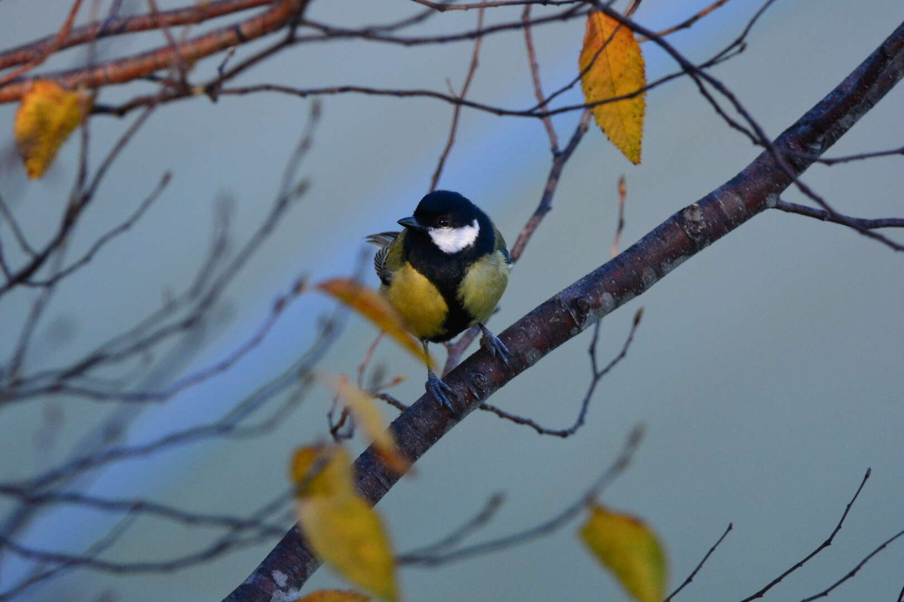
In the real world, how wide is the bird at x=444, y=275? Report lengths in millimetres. 65 mm
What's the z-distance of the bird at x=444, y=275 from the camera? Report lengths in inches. 23.7 in
